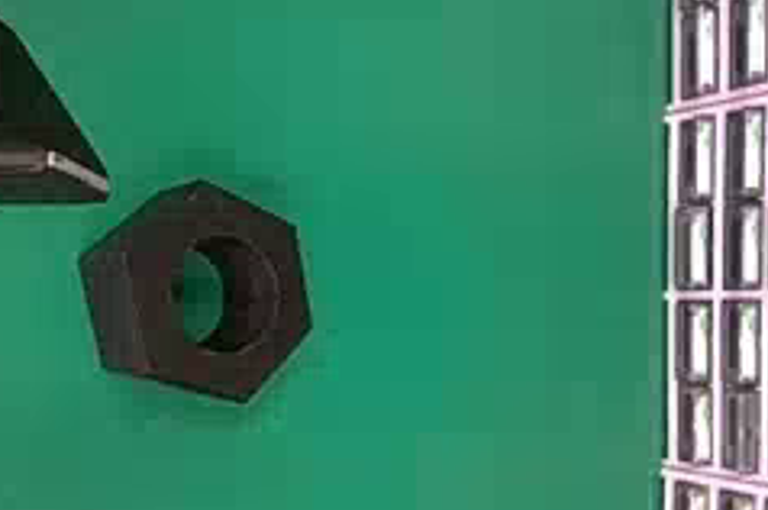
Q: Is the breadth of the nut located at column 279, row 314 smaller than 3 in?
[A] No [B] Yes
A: [A]
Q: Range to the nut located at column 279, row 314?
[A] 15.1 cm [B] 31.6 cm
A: [B]
